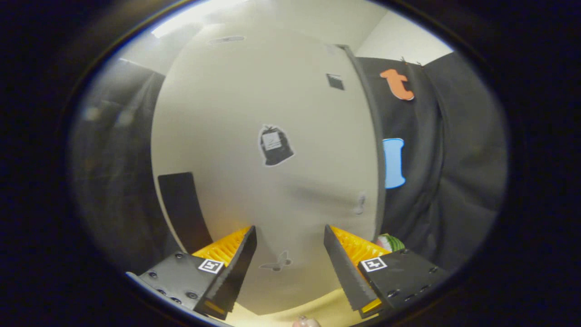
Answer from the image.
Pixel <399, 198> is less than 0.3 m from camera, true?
no
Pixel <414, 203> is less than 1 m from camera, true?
yes
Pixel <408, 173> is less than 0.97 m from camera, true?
yes
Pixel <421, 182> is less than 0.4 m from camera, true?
no
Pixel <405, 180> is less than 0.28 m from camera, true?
no
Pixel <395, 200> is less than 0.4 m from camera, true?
no
